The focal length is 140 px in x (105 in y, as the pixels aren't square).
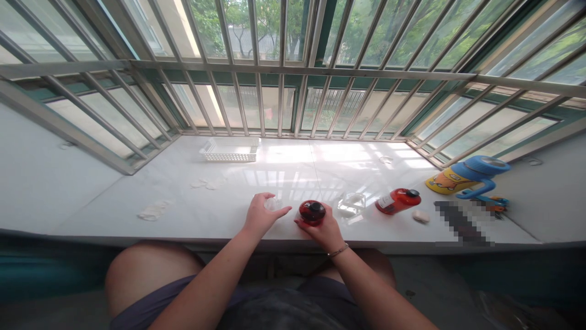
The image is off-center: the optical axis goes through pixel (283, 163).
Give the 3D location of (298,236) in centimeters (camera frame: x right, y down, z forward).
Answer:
(4.5, 29.7, 43.4)

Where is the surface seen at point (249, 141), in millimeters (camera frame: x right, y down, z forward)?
(-191, -155, 780)

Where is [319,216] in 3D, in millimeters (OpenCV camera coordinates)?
(96, 190, 380)

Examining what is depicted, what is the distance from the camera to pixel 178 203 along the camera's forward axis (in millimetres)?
493

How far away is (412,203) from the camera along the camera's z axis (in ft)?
1.380

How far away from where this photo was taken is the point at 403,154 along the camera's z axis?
2.602ft

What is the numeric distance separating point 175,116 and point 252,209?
0.856m

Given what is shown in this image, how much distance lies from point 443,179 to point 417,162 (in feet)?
0.873

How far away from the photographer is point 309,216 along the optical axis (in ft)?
1.252

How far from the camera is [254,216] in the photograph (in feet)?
1.246

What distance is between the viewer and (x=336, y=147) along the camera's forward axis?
0.812m

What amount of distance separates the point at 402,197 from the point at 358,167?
27.9 centimetres

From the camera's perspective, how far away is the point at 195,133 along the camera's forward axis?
0.848 meters

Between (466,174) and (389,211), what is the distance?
0.996 feet

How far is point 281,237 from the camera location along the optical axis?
0.421 m

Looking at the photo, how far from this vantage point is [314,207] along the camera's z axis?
350 millimetres

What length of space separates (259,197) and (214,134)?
2.188 ft

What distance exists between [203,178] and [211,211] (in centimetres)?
19.0
